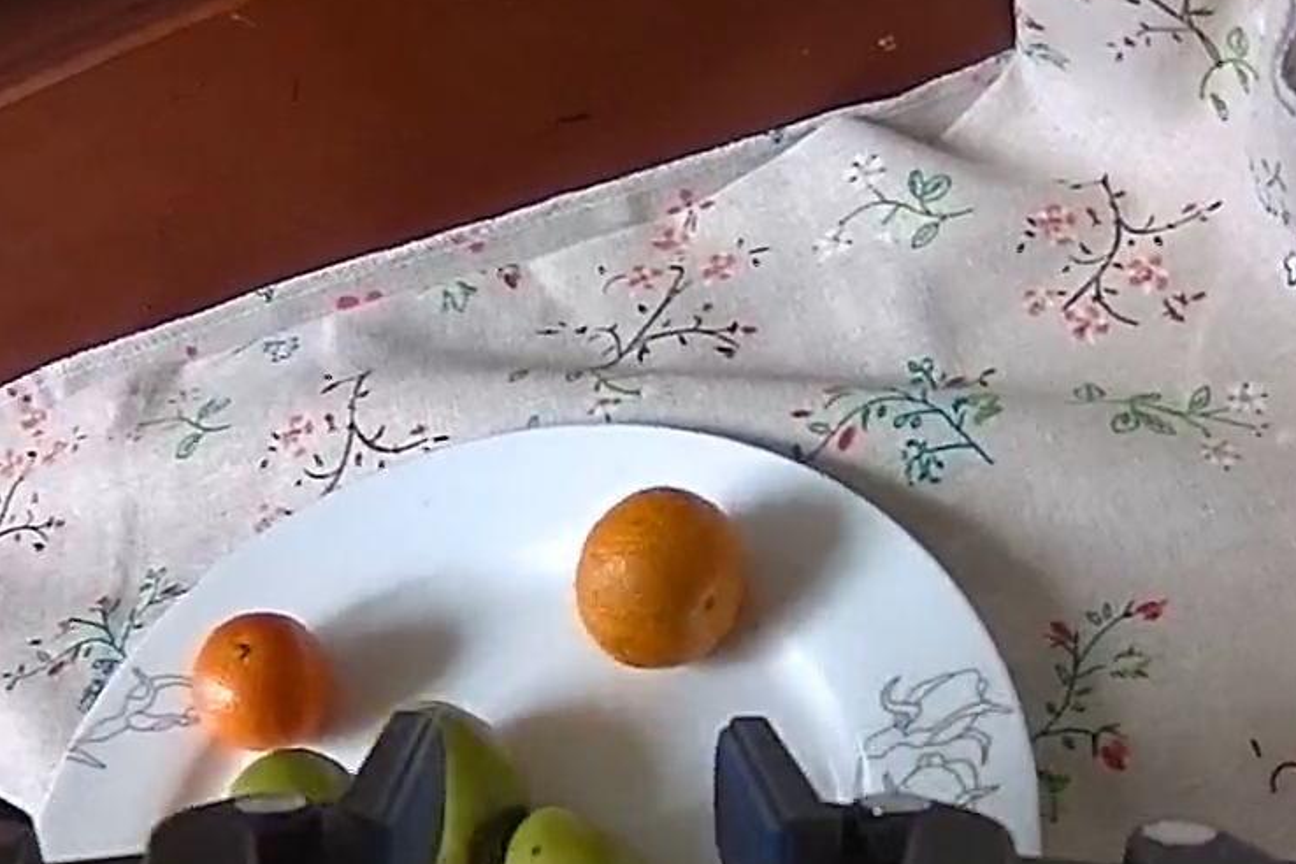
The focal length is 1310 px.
1. Please tell me the depth of the orange seen at (659, 569) as seen from the camera.
246 mm from the camera.
2. i need the depth for the white plate seen at (434, 569)
The depth is 290 mm.
3. I need the width of the orange seen at (659, 569).
Roughly 33 mm.
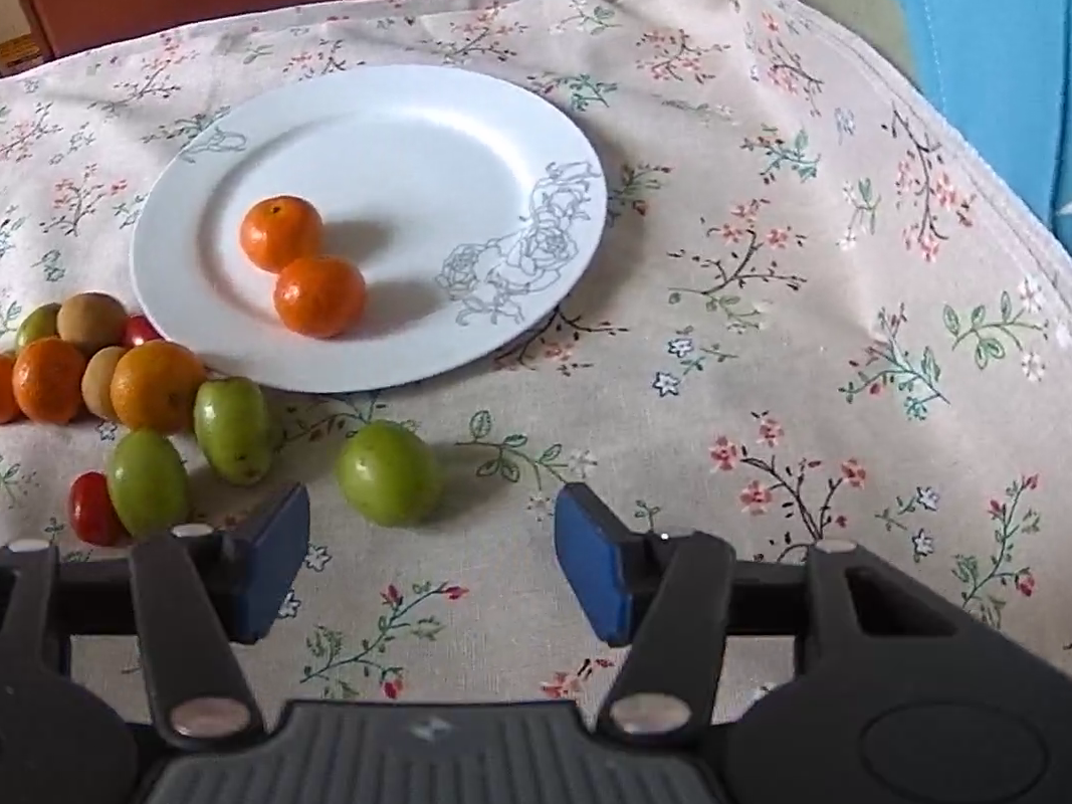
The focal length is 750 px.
4. Please tell me the depth of the brown fruit seen at (89, 319) as seen from the camera.
277 mm from the camera.
5. i need the depth for the white plate seen at (447, 182)
The depth is 330 mm.
6. I need the width of the green fruit seen at (386, 472).
Roughly 33 mm.
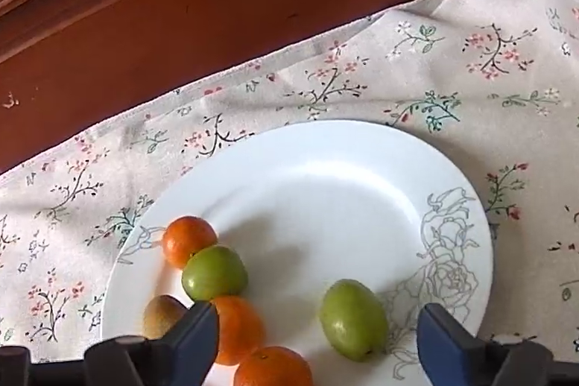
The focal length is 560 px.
7. Please tell me the depth of the green fruit seen at (353, 320) as seen from the camera.
224 mm from the camera.
8. i need the depth for the white plate seen at (324, 202)
The depth is 303 mm.
